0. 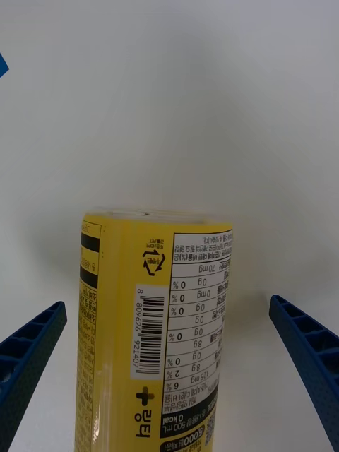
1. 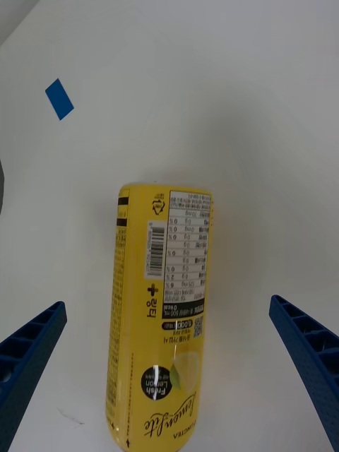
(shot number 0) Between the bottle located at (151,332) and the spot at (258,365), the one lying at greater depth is the spot at (258,365).
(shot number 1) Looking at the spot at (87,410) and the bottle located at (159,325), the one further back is the spot at (87,410).
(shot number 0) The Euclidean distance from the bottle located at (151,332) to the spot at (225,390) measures 9.0 centimetres.
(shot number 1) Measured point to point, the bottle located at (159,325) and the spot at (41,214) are 17.4 centimetres apart.
